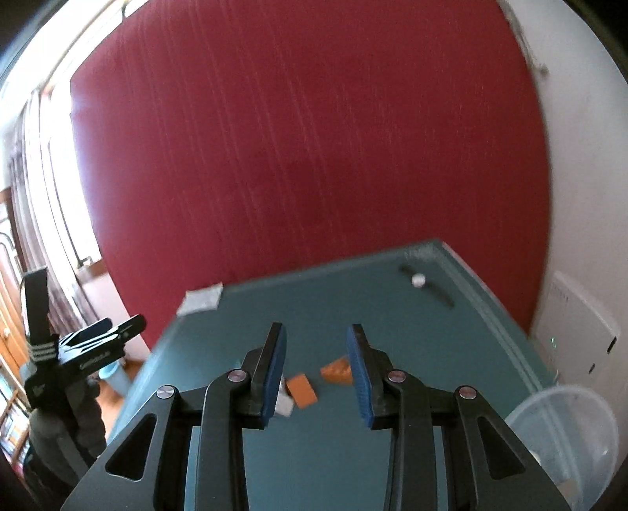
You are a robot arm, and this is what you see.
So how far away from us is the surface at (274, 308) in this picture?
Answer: ~49.7 cm
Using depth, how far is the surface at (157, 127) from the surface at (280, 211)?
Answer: ~44.3 cm
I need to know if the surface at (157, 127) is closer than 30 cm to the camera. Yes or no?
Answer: no
